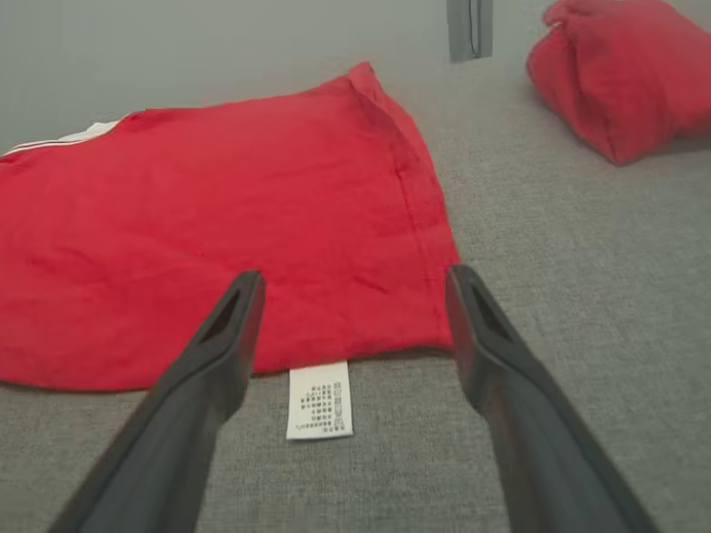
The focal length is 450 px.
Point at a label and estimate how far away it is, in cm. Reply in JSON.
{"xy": [319, 398], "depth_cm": 17.9}
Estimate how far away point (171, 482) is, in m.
0.06
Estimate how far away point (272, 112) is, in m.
0.40
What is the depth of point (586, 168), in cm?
25.2
